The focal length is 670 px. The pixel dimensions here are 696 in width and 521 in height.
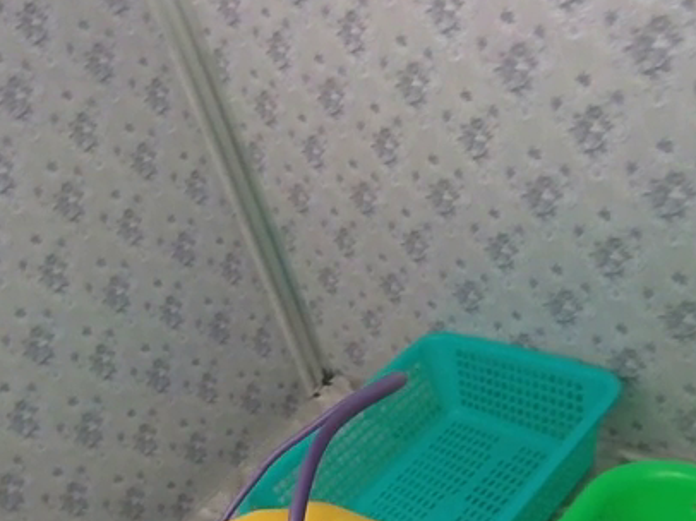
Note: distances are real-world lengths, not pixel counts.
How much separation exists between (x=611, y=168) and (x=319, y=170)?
14.15 inches

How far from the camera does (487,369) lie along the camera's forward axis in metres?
0.815

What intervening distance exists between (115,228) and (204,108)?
20.6 centimetres

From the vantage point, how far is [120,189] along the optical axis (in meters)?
0.821

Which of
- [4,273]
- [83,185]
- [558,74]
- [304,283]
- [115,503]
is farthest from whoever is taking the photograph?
[304,283]

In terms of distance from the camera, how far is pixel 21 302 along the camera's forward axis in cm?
73.2

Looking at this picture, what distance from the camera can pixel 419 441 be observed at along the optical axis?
842 millimetres

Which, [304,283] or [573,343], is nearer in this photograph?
[573,343]

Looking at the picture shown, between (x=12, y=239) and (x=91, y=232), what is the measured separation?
0.096m

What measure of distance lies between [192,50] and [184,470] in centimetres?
57.3

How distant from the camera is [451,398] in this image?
2.849 feet

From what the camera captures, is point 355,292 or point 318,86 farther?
point 355,292

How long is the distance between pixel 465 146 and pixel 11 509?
65.4 cm

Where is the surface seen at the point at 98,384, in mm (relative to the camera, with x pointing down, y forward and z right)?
(156, 808, -313)

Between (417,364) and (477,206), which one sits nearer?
(477,206)

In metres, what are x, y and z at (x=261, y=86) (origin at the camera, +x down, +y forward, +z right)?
(-0.219, 0.847, -0.110)

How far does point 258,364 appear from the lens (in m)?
1.004

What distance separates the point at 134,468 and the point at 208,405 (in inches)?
5.39

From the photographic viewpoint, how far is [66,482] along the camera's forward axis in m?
0.782

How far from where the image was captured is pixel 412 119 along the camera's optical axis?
2.400 feet

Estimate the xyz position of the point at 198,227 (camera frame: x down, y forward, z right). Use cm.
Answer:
(-4.6, 91.0, -20.7)

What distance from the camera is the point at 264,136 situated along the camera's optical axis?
2.927 ft

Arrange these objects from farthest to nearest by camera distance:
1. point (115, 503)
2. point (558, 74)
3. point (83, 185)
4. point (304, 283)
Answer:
point (304, 283) → point (115, 503) → point (83, 185) → point (558, 74)
